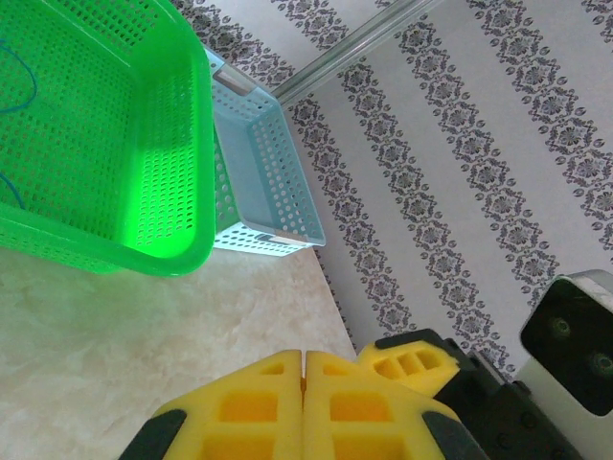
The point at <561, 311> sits 6 in from the camera.
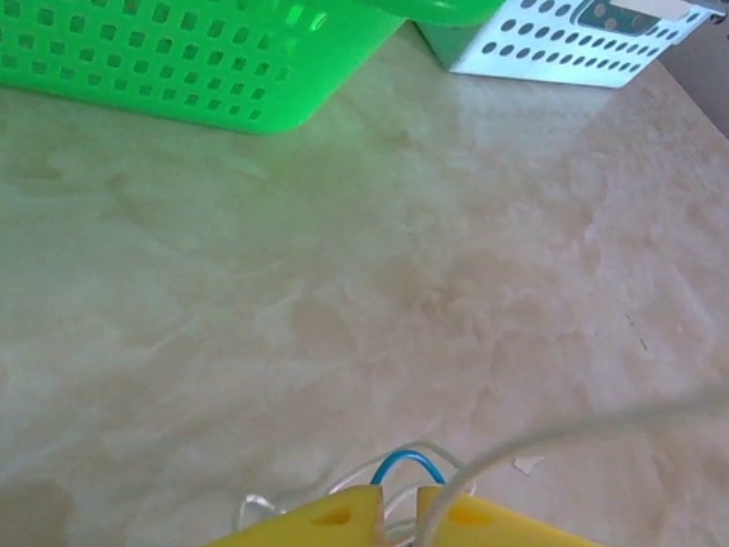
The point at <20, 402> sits 6 in from the camera.
